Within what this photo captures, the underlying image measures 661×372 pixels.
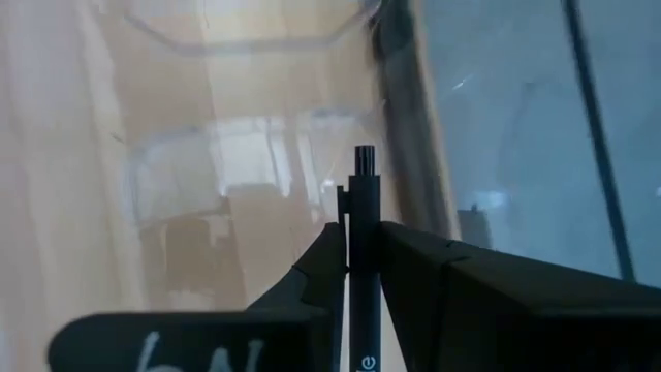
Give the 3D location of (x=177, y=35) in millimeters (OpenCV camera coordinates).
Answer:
(-84, -83, 184)

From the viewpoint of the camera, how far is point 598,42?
248 millimetres

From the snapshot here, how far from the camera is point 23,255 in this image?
0.534 ft

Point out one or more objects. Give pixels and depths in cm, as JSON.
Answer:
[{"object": "black pen", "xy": [360, 223], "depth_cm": 10.1}]

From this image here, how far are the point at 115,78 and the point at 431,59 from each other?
0.605ft

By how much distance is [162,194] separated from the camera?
17.8 cm

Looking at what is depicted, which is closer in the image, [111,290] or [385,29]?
[111,290]

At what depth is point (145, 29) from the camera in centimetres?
18.1

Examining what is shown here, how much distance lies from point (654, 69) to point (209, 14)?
0.328 metres

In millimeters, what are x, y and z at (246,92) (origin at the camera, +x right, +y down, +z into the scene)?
(-47, -54, 191)

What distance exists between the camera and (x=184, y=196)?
181 millimetres

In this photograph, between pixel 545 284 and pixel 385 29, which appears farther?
pixel 385 29

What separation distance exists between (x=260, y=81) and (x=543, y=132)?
19.2cm

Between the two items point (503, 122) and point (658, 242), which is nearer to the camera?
point (503, 122)

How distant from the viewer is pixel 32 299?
0.163 metres

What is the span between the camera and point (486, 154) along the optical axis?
21.8 cm

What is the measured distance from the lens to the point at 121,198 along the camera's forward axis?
0.571 ft

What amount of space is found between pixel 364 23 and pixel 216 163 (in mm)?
125
